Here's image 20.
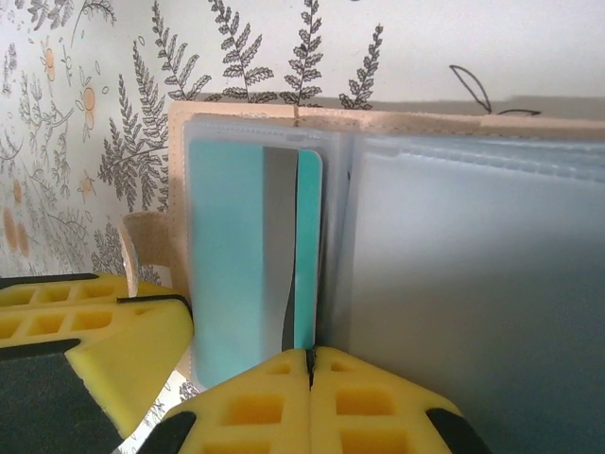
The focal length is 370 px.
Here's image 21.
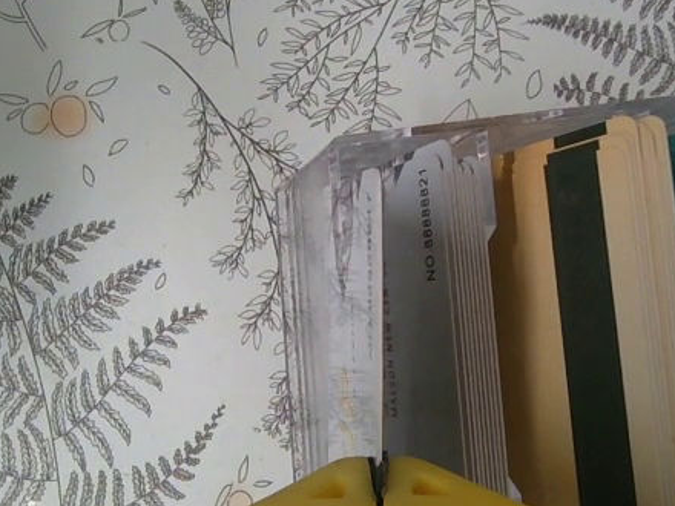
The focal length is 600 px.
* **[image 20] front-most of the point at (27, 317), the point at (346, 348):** The point at (346, 348).
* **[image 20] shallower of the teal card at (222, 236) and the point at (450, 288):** The point at (450, 288).
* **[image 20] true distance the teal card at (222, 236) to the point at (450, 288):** 6.7 centimeters.
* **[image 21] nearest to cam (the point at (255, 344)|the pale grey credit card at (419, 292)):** The pale grey credit card at (419, 292).
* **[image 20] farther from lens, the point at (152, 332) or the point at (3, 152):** The point at (3, 152).
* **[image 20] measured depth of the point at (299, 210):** 8.7 centimeters.
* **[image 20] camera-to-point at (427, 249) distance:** 7.1 centimeters.
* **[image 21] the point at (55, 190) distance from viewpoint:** 18.3 centimeters.
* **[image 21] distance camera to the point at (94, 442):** 17.4 centimeters.
